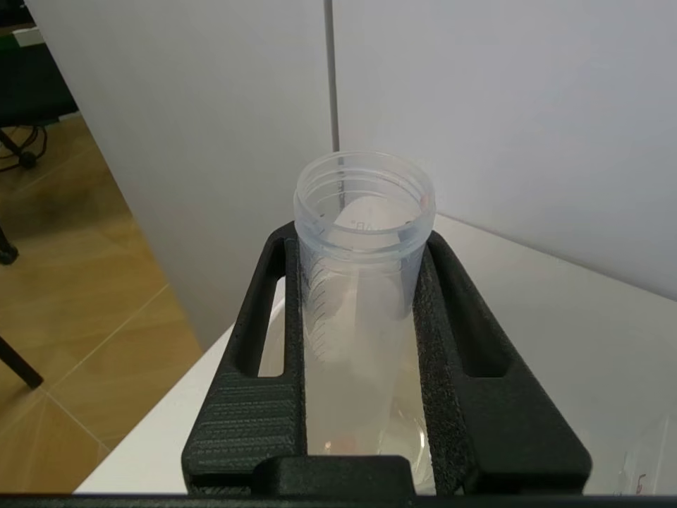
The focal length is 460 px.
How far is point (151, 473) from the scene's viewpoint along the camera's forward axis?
0.729ft

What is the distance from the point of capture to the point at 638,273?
0.282 meters

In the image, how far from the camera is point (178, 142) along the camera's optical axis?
51.4cm

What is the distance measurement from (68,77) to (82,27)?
0.342 ft

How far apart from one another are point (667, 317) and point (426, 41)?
210mm

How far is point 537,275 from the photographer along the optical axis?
0.304 meters

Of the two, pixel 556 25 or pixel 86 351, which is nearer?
pixel 556 25

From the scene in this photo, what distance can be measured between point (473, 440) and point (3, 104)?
146.0cm

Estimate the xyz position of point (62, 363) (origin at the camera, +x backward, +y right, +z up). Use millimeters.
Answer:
(-1134, -714, -284)

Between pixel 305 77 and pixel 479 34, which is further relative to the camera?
pixel 305 77

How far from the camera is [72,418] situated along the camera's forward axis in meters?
1.026

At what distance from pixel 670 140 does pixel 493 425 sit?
22.3 cm

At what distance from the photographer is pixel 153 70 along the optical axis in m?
0.444

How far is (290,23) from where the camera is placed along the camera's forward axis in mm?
307

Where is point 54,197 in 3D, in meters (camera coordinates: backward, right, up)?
(-1.636, -1.062, 0.212)

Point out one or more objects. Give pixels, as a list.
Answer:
- empty clear test tube (364, 193)

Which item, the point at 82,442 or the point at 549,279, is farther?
the point at 82,442

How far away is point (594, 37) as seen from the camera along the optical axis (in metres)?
0.214
